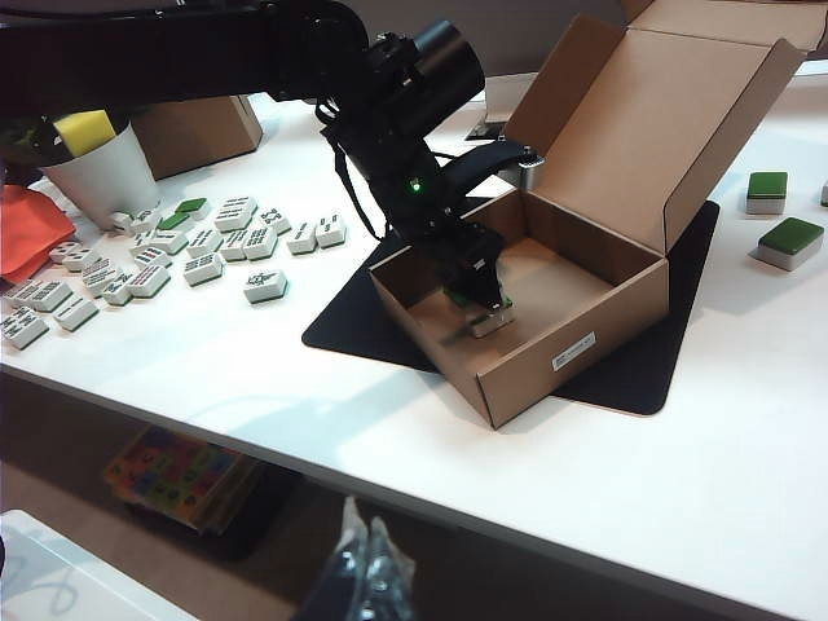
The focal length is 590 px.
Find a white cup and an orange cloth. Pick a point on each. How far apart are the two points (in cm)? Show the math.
White cup: at (110, 180), depth ≈ 93.1 cm
Orange cloth: at (32, 223), depth ≈ 93.5 cm
Difference across the image ≈ 14.2 cm
Depth difference = 93.5 − 93.1 = 0.4 cm
Straight-line distance = √(difference across the image² + depth difference²) = √(14.2² + 0.4²) = 14.2 cm
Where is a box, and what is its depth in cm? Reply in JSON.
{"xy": [639, 113], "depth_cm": 54.3}
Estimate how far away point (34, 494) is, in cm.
158.6
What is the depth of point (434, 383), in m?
0.522
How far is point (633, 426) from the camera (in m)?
0.435
